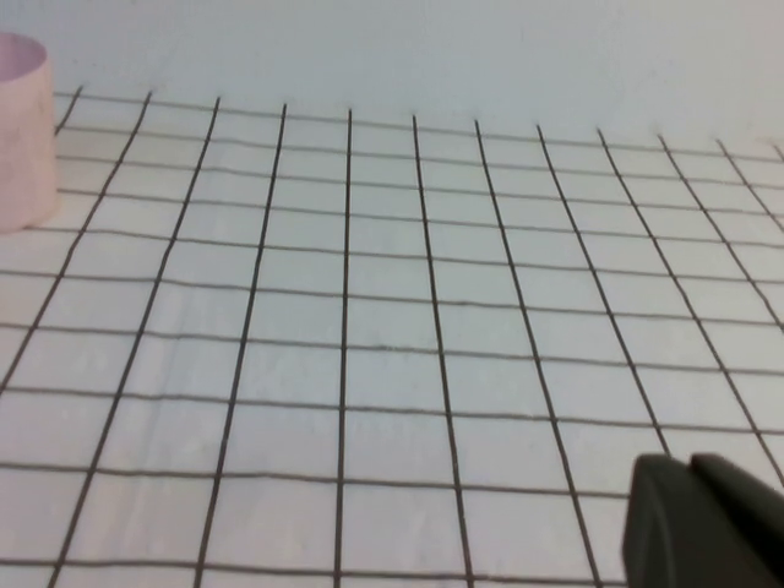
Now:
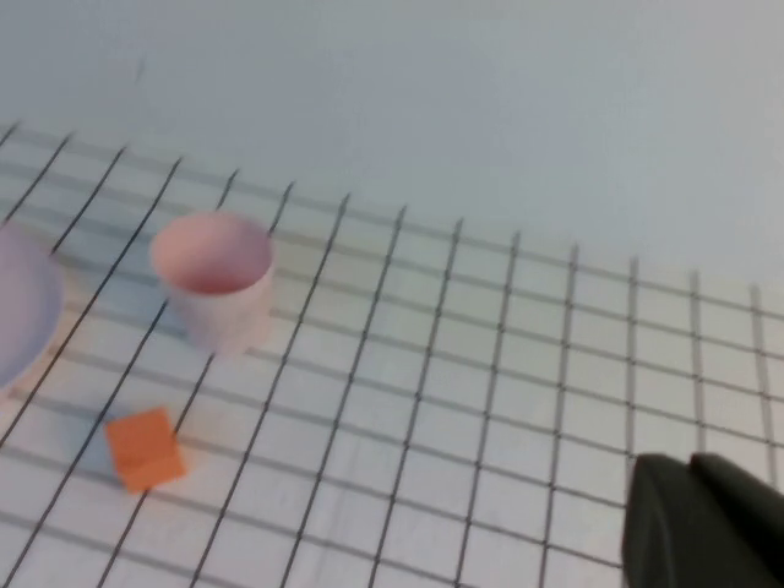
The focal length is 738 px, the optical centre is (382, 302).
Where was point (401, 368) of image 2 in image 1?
[236, 224]
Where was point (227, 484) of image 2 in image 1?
[8, 355]
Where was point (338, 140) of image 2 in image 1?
[128, 18]
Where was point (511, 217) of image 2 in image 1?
[341, 94]
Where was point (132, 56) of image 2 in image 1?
out of view
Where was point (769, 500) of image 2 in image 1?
on the gripper
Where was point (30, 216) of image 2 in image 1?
out of view
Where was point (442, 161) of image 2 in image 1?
[252, 27]
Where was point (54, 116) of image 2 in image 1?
out of view
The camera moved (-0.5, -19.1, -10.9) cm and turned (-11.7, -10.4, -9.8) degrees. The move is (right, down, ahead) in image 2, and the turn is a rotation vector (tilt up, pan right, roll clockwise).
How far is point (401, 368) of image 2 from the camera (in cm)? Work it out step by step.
Match in image 1: (236, 224)
Lens distortion: small
Without the rotation = (236, 224) rotated by (11.7, 10.4, 9.8) degrees = (397, 56)
Disparity in y = 56 − 368 = -312 px
Pixels from centre = 56 − 302 = -246 px
Depth = (focal length × move down − pixels from centre × move ahead) / disparity = (738 × (-19.1) − (-246) × (-10.9)) / (-312) = (-14095.8 − 2681.4) / (-312) = -16777.2 / (-312) = 53.8 cm
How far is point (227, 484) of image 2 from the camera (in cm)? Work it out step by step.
Match in image 1: (8, 355)
Lens distortion: small
Without the rotation = (8, 355) rotated by (11.7, 10.4, 9.8) degrees = (169, 155)
Disparity in y = 155 − 484 = -329 px
Pixels from centre = 155 − 302 = -147 px
Depth = (focal length × move down − pixels from centre × move ahead) / disparity = (738 × (-19.1) − (-147) × (-10.9)) / (-329) = (-14095.8 − 1602.3) / (-329) = -15698.1 / (-329) = 47.7 cm
